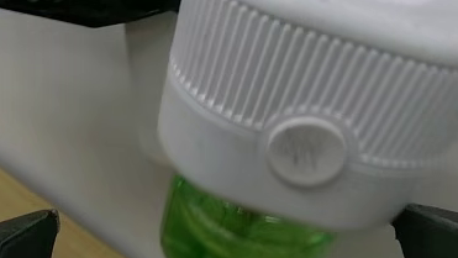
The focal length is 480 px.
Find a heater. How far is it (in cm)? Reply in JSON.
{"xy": [335, 62], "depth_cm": 7.1}
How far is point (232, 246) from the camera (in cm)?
11.5
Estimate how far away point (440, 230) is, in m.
0.083
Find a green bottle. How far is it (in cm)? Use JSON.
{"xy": [242, 246], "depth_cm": 11.4}
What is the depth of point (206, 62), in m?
0.079
